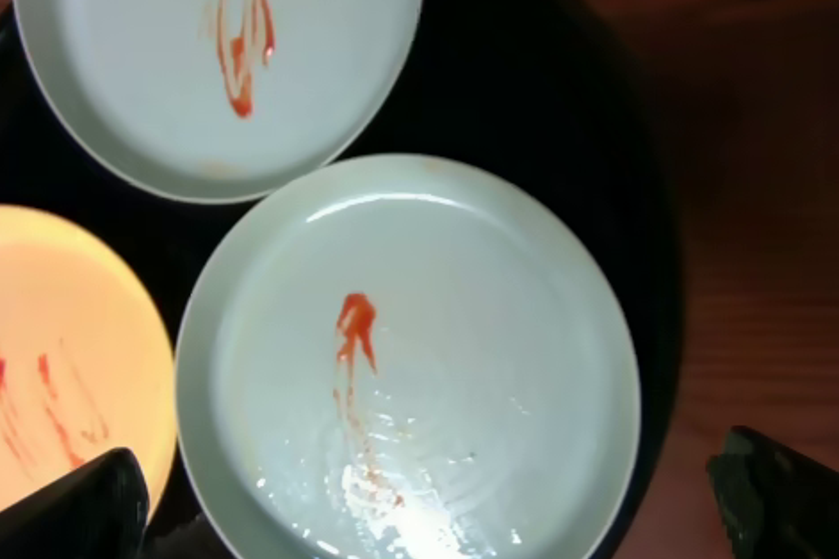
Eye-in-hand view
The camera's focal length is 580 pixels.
Is the tray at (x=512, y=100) right of the gripper or left of it? right
After going 3 in forward, am I still short of the tray? yes
How far left or right should I steer the arm to line up with the plate at (x=408, y=381)? 0.1 in left
What is the projected distance from the fingertips to the plate at (x=408, y=381) along the approach direction? 5.0 in
The tray - up or down from the gripper axis in the wrist image? up
